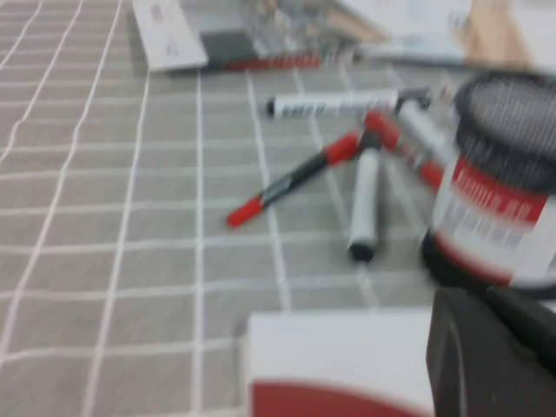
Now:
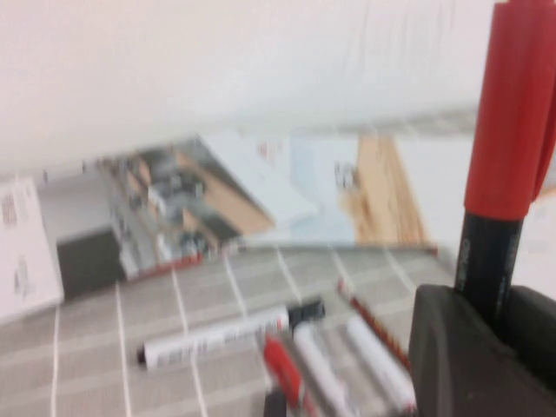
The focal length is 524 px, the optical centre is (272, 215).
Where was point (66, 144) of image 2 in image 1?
out of view
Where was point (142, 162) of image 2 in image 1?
out of view
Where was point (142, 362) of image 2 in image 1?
[270, 112]
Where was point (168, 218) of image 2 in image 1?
[294, 28]
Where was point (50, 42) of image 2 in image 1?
out of view
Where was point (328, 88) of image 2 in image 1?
out of view
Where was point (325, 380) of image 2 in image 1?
[427, 132]
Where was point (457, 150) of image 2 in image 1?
out of view
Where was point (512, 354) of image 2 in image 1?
on the gripper
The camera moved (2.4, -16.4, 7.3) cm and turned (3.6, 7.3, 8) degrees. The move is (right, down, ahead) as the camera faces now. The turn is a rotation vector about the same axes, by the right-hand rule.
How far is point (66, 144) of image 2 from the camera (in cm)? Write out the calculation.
In image 1: out of view, so can't triangulate
Depth by eye: about 61.5 cm
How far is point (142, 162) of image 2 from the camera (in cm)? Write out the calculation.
In image 1: out of view, so can't triangulate
Depth by eye: about 59.5 cm
